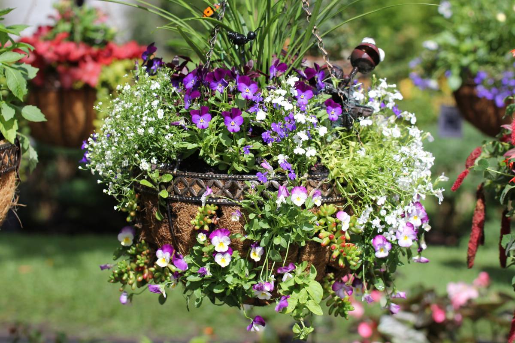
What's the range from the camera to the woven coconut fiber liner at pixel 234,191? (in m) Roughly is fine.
1.3 metres
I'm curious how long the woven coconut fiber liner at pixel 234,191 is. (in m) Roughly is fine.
0.3 metres
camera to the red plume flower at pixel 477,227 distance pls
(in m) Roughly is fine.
1.5 metres
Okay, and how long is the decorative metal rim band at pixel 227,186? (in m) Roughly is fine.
0.3 metres
